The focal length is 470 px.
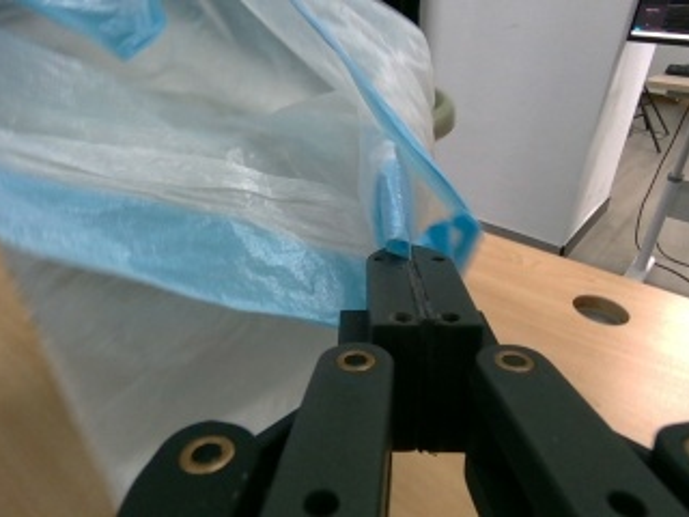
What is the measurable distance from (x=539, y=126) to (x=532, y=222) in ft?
1.236

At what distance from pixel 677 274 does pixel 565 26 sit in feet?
3.420

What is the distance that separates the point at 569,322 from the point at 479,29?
1.596 m

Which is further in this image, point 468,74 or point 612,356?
point 468,74

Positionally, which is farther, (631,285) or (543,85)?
(543,85)

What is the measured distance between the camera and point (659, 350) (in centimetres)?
37.4

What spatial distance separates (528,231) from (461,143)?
448 millimetres

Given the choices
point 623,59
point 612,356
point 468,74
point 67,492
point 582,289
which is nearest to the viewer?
point 67,492

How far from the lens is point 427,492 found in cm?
25.8

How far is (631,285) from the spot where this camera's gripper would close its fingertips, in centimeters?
45.4

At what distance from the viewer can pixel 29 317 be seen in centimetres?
38.6

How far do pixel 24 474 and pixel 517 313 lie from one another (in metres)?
0.370

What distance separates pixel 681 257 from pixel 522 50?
111.6 cm

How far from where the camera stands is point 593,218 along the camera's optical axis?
2.089 meters

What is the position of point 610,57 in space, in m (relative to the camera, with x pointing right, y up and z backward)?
(0.874, 0.662, -1.490)

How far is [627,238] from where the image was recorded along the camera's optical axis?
203.3 centimetres

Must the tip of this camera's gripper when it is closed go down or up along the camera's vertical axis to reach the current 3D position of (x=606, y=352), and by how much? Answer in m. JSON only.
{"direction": "down", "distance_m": 0.070}

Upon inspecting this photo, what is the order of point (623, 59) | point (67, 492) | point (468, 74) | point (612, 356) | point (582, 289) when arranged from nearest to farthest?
point (67, 492) < point (612, 356) < point (582, 289) < point (623, 59) < point (468, 74)

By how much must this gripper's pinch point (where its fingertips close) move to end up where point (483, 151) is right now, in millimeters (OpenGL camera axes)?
(542, 432, -1733)

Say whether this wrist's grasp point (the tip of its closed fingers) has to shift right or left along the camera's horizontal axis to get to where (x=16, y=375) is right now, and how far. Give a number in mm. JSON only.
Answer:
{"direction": "left", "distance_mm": 237}

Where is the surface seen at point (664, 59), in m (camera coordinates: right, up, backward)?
(2.091, 1.303, -2.946)

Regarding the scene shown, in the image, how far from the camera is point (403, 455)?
0.279m

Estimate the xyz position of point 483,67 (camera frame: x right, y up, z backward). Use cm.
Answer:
(52.3, 71.6, -173.1)

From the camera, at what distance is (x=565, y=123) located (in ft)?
5.374

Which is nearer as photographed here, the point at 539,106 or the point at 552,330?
the point at 552,330

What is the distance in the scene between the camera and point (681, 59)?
2.890m

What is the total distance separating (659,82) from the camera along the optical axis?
121.7 centimetres
